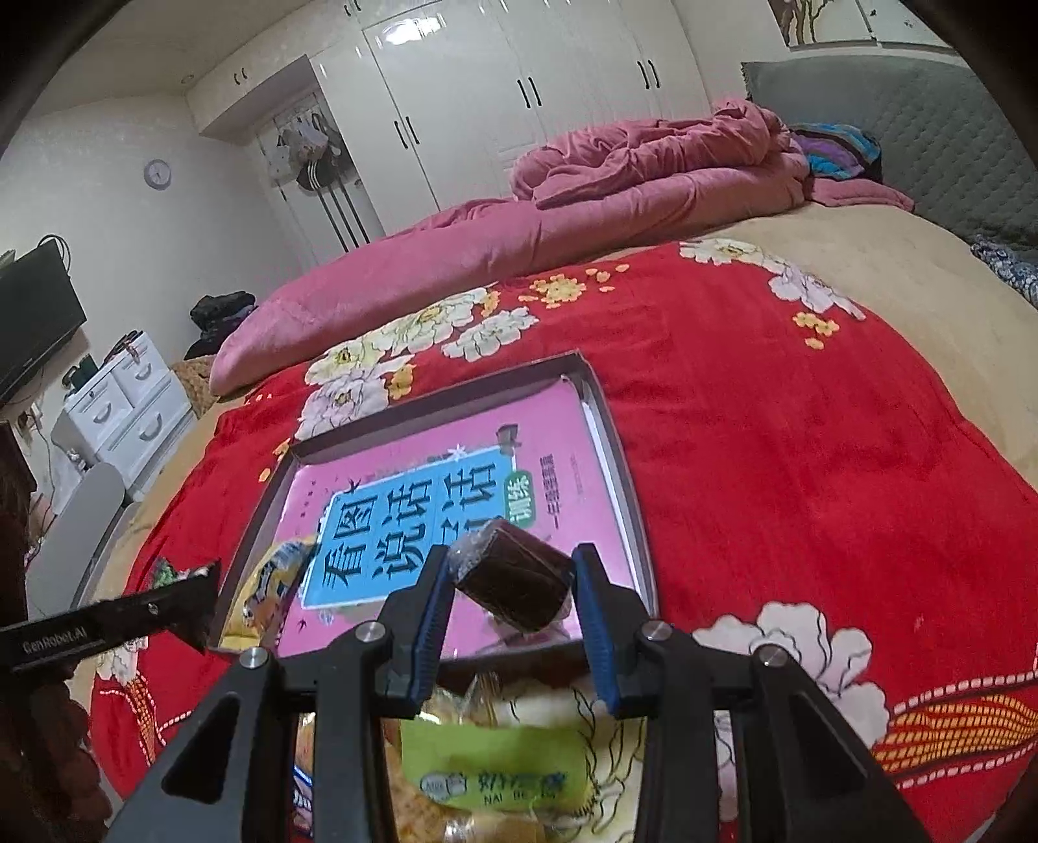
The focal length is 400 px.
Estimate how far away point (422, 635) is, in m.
0.078
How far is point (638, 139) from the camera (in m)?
0.633
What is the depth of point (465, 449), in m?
0.312
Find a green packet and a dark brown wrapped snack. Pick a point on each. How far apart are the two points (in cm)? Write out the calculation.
Green packet: at (499, 772), depth: about 12.0 cm
Dark brown wrapped snack: at (512, 578), depth: about 10.6 cm
Gap across the image: about 9.1 cm
Depth gap = 12.0 - 10.6 = 1.4 cm
Straight-line distance = sqrt(gap across the image^2 + depth gap^2) = sqrt(9.1^2 + 1.4^2) = 9.2 cm
